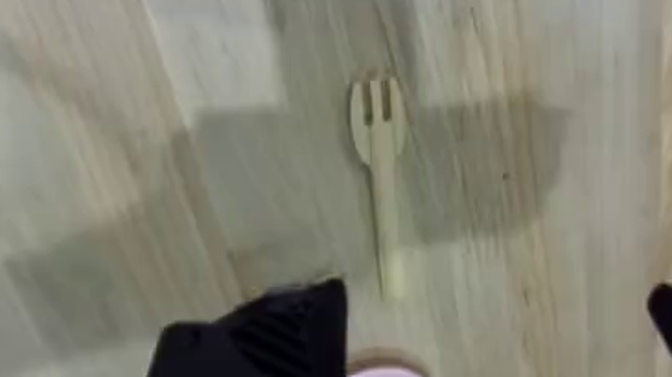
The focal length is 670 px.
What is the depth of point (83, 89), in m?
0.266
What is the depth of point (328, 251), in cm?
32.5
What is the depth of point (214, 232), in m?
0.306
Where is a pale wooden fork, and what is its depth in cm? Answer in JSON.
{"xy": [378, 100], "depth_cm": 29.7}
